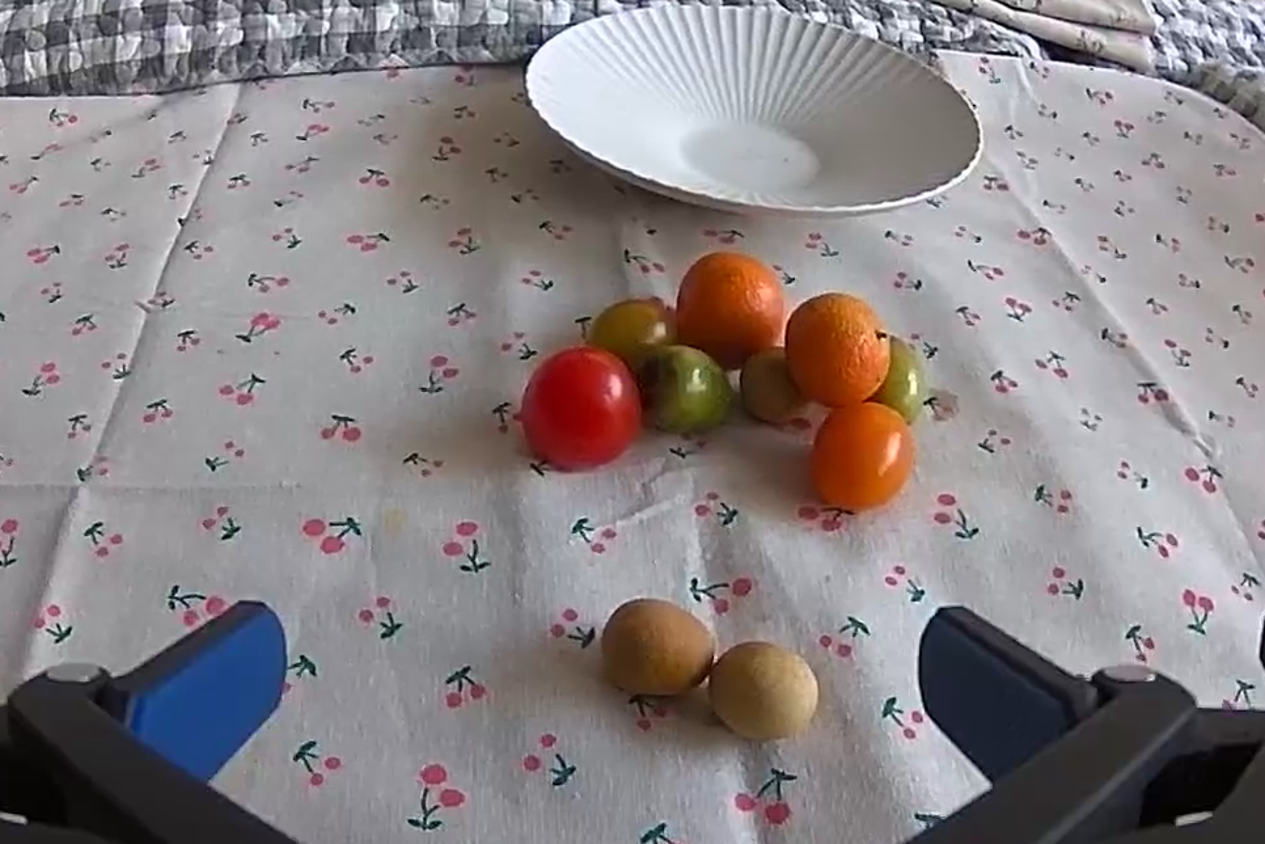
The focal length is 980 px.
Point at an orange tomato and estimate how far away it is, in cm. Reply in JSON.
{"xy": [863, 455], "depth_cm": 29.4}
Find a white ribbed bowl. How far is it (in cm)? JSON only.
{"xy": [753, 129], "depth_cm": 48.6}
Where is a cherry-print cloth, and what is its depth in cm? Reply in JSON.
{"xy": [91, 341], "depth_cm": 34.6}
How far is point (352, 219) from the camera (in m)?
0.418
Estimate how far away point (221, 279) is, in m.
0.382
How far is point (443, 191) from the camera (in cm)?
43.5
